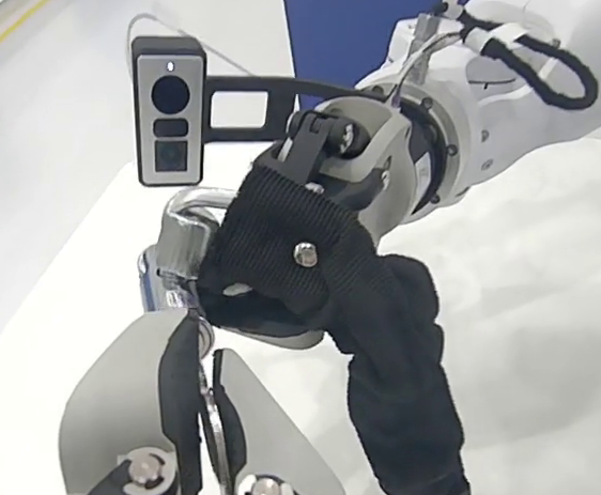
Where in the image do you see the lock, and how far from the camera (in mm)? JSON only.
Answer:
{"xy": [172, 263], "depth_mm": 148}

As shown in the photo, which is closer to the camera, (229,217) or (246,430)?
(246,430)

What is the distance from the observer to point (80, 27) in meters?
3.171

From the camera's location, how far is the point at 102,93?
2.452 meters

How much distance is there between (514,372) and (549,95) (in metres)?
0.213

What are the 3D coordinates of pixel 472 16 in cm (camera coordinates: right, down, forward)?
(7.9, -10.6, 27.8)

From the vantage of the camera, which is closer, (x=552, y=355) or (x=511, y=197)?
(x=552, y=355)

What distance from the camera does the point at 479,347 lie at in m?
0.416

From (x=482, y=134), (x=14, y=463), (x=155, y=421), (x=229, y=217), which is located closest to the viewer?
(x=155, y=421)

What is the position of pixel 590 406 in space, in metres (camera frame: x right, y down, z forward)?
(0.200, 0.109, 0.367)

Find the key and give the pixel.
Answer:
(206, 421)

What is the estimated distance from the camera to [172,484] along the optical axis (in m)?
0.080

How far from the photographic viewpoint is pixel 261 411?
4.19 inches

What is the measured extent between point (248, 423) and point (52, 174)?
2.150 metres

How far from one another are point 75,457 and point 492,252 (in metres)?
0.456

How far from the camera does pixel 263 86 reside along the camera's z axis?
282mm

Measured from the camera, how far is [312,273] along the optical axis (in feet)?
0.483

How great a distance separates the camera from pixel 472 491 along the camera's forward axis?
12.93 inches

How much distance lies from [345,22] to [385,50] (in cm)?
6.8
